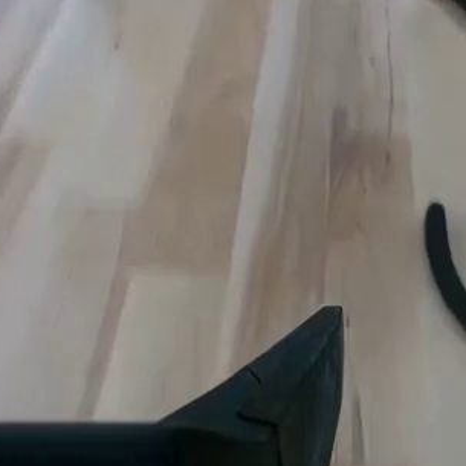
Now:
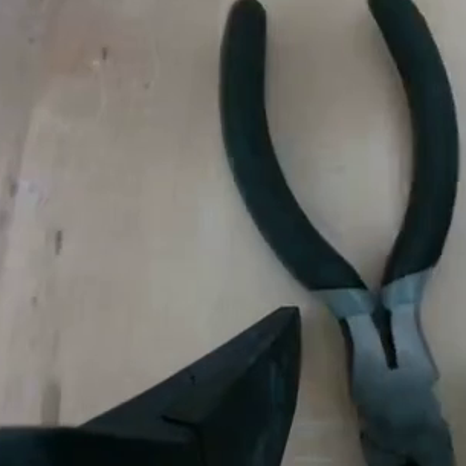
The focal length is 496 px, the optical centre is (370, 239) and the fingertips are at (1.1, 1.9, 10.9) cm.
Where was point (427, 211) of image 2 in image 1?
out of view
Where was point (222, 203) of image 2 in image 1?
[431, 304]
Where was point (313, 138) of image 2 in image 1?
out of view
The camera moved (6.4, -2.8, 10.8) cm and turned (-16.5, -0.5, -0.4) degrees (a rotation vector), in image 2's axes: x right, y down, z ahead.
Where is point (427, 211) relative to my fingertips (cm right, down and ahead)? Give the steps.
In image 1: out of view, so can't triangulate
Estimated depth ≈ 11.1 cm
Right of the camera = (x − centre x) × depth ÷ focal length = (427 − 370) × 11.1 ÷ 496 = 1.3 cm
Down from the camera = (y − centre y) × depth ÷ focal length = (211 − 239) × 11.1 ÷ 496 = -0.6 cm
Offset = (right, down, depth) − fingertips = (1.3, -0.6, 11.1) − (1.1, 1.9, 10.9) = (0.2, -2.5, 0.2) cm
If I closed now, would that point be between the fingertips? no
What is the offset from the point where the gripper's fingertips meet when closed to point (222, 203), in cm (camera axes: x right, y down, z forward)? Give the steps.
In image 1: (431, 304)
Lens distortion: small
With the camera's turn undone = (431, 304) rotated by (16.5, 0.5, 0.4) degrees = (436, 161)
Parallax in x = 436 − 222 = 214 px
Pixels from centre = 436 − 370 = 66 px
Depth = (focal length × move right − pixels from centre × move ahead) ÷ parallax = (496 × 6.4 − 66 × 10.8) ÷ 214 = (3174.4 − 712.8) ÷ 214 = 2461.6 ÷ 214 = 11.5 cm
Right of the camera = (x − centre x) × depth ÷ focal length = (222 − 370) × 11.5 ÷ 496 = -3.4 cm
Down from the camera = (y − centre y) × depth ÷ focal length = (203 − 239) × 11.5 ÷ 496 = -0.8 cm
Offset = (right, down, depth) − fingertips = (-3.4, -0.8, 11.5) − (1.1, 1.9, 10.9) = (-4.5, -2.7, 0.6) cm
If I closed now, would that point be between the fingertips? no
